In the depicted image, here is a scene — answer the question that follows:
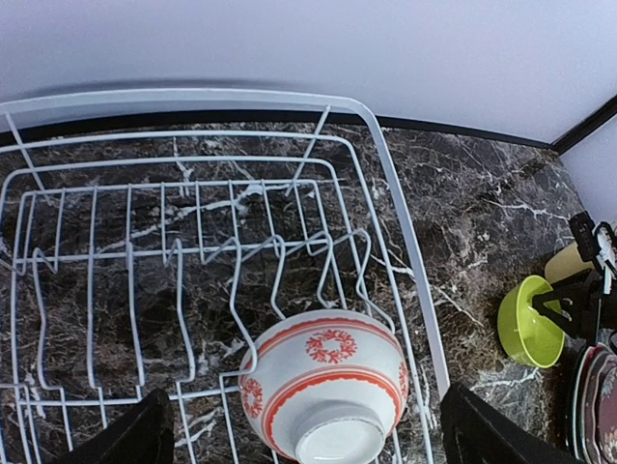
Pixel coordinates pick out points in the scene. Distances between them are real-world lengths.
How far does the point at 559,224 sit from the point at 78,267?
28.49 inches

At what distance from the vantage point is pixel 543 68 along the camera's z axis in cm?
39.5

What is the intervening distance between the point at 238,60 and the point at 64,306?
0.926ft

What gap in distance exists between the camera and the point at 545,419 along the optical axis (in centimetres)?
32.5

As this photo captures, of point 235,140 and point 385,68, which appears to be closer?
point 235,140

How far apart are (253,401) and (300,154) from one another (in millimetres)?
256

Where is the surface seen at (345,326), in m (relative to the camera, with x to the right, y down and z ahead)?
(0.021, 0.053, 0.181)

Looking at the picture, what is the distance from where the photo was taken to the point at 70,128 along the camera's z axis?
0.274 metres

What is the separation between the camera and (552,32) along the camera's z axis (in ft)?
1.049

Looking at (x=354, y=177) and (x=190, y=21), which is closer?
(x=190, y=21)

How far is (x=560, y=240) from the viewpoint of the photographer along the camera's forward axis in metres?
0.485

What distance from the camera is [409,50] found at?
0.337 metres

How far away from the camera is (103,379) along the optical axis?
0.673 ft

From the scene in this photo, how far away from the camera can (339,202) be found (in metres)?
0.343

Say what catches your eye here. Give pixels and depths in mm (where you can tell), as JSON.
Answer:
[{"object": "white wire dish rack", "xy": [406, 232]}, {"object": "red-and-white bowl", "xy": [328, 391], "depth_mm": 157}]

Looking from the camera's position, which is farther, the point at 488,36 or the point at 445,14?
the point at 488,36

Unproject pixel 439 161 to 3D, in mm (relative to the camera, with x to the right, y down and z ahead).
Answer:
(183, -97, 430)

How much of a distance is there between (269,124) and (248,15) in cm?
12.7
